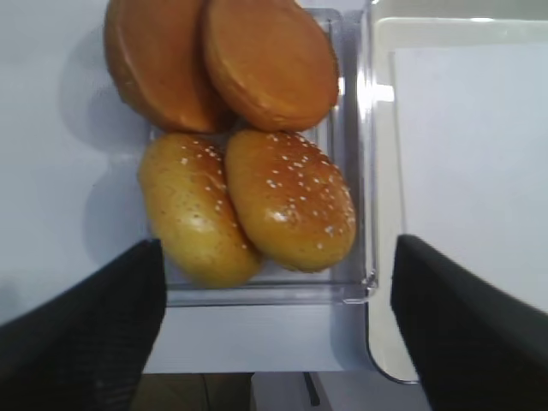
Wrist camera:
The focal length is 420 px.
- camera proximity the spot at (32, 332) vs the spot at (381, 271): The spot at (32, 332).
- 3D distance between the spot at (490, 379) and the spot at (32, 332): 7.8 centimetres.
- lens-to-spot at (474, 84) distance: 30.0 centimetres.
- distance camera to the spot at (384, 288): 29.5 centimetres.
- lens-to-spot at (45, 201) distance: 28.3 centimetres.
